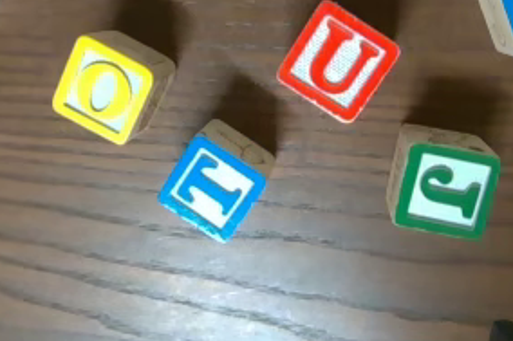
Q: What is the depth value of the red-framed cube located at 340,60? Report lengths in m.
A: About 0.189m.
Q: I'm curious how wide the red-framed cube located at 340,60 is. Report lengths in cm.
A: Looks like 3.0cm.
